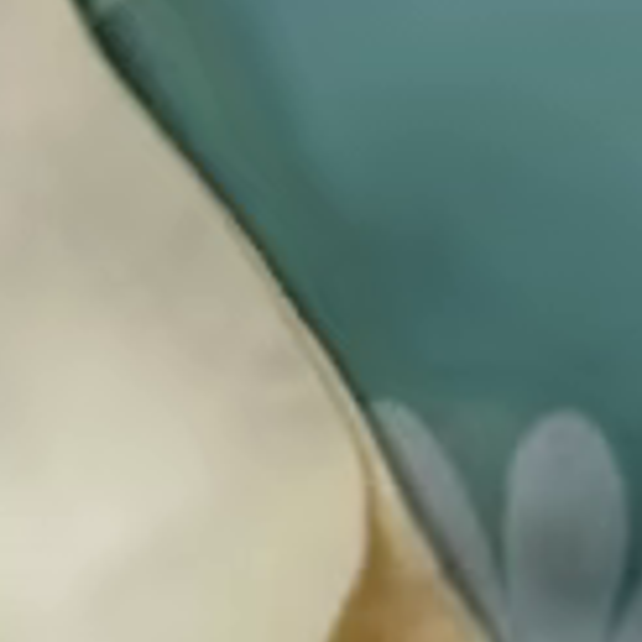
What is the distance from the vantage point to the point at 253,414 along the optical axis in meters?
0.164

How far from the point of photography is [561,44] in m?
0.128

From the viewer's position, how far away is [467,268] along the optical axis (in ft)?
0.473

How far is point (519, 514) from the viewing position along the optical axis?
0.519 ft

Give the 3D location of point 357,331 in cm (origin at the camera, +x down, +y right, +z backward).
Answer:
(0.1, 0.5, -15.5)

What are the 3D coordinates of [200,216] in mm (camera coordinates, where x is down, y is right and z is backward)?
(-13, -15, -155)

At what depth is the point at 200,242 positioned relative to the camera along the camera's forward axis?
0.516 ft

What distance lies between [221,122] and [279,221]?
14mm

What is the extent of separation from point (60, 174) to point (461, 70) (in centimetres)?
5.7

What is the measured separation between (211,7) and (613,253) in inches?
2.09

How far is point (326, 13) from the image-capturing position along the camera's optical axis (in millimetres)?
136

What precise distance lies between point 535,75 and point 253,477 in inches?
2.67

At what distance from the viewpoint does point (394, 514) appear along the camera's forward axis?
0.536ft

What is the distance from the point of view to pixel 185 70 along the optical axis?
148 mm

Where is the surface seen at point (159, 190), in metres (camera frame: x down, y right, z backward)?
(-0.017, -0.021, -0.155)

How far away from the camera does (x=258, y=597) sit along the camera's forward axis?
0.177 m

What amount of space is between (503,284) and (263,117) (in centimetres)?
3.5

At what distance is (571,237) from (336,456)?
45mm
